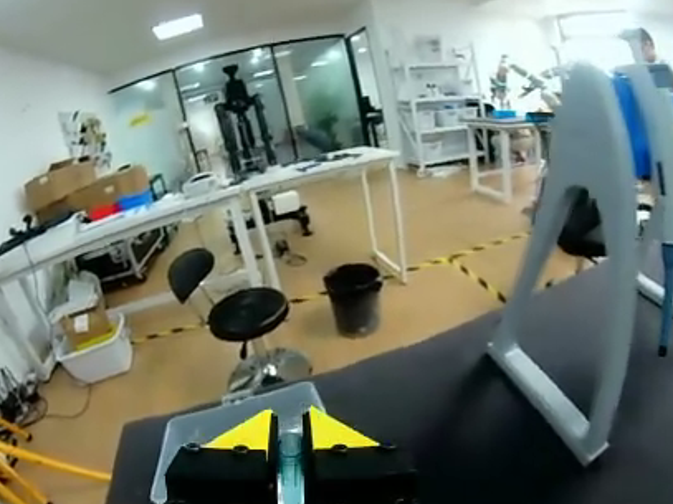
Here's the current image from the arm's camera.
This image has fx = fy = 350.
1. Report the depth value at the surface at x=394, y=61. Tell me briefly.
13.5 ft.
2. What's the distance between the surface at x=324, y=2 and the surface at x=205, y=149? Tell me briefly.
Roughly 9.7 ft.
3. From this vantage point, how far off is the surface at x=379, y=227? Tell me briefly.
Somewhere near 9.5 ft.
4. How far away does the surface at x=205, y=149 sit from the point where this was shot? Tell me briefly.
16.9 ft.
5. From this vantage point, how far off is the surface at x=548, y=380? Tell me briefly.
About 0.9 ft.
